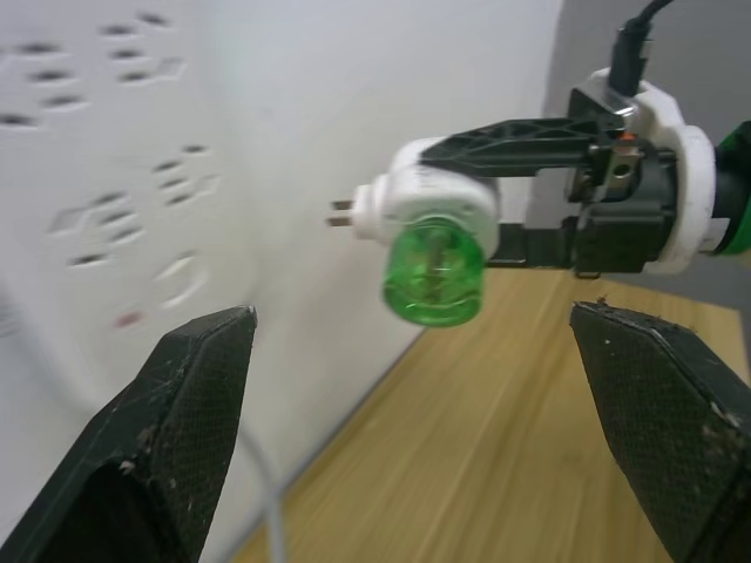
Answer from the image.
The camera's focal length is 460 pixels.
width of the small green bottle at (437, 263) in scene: 3.7 cm
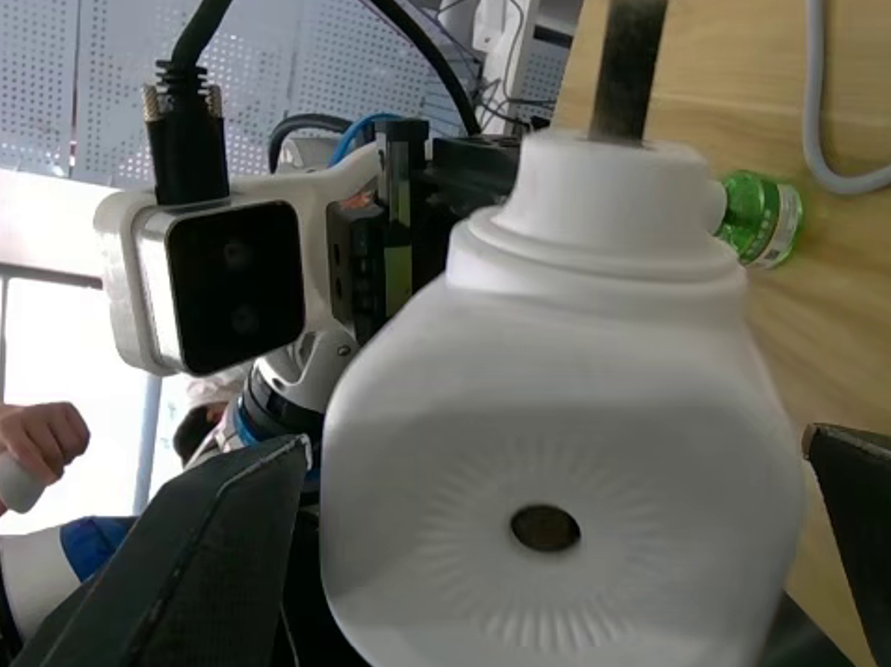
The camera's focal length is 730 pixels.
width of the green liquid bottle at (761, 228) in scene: 3.8 cm
